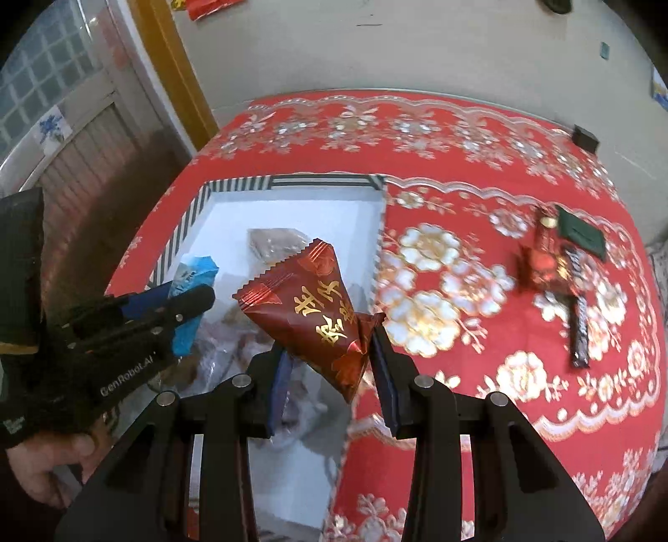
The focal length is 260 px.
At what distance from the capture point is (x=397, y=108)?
0.388 meters

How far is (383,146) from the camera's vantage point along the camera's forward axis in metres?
0.325

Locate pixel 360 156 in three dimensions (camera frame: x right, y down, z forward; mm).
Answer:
(40, -157, 319)

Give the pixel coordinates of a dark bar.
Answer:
(578, 317)

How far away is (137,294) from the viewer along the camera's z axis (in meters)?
0.148

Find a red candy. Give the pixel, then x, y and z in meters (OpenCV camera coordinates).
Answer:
[543,267], at (0.195, -0.005, 0.177)

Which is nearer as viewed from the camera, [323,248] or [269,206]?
[323,248]

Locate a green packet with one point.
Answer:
(583,234)

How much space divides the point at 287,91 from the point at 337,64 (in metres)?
0.145

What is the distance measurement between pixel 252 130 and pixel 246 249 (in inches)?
11.66

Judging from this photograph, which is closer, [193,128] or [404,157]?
[404,157]

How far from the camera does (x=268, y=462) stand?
0.512 feet

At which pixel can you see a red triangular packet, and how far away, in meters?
(309,309), 0.095 meters

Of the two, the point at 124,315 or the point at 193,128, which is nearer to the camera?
the point at 124,315

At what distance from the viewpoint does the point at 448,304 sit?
203 millimetres

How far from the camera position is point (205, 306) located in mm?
161

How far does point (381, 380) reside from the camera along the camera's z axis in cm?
8.7

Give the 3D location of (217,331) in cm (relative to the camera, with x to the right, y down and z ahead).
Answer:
(-9.6, 5.0, 19.8)

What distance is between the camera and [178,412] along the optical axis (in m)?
0.060

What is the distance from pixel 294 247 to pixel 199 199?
0.534 feet

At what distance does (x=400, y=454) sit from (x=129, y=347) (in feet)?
0.606
